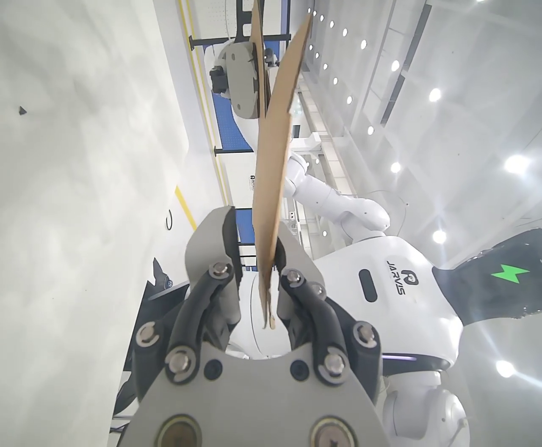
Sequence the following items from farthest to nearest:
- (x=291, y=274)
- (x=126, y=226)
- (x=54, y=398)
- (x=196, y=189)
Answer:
1. (x=196, y=189)
2. (x=126, y=226)
3. (x=54, y=398)
4. (x=291, y=274)

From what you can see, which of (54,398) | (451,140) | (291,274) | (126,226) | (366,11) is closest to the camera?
(291,274)

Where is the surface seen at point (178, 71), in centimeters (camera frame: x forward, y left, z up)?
(199.2, 82.6, 159.0)

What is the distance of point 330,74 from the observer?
20.286 ft

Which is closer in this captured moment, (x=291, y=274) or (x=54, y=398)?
(x=291, y=274)

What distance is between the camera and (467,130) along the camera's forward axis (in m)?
3.162

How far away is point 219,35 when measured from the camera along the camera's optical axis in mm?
2248

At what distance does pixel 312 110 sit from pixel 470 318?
778.0cm

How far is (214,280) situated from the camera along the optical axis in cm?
8.6

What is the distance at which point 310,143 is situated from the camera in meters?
6.428

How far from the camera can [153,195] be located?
1.394 ft

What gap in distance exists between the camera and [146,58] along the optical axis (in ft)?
1.258

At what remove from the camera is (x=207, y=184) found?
2994 mm

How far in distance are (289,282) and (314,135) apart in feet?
23.443

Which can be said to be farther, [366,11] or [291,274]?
[366,11]

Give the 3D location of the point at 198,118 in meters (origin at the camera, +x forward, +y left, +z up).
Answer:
(2.622, 0.795, 1.432)

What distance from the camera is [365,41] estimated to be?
15.362 ft

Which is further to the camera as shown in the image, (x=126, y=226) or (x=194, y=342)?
(x=126, y=226)

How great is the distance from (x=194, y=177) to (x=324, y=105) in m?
6.159

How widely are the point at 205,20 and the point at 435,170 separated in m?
4.577

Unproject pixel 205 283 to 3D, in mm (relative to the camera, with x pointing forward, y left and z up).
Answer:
(84, 22, -24)

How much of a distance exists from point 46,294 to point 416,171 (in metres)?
5.486

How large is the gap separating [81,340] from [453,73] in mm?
5436
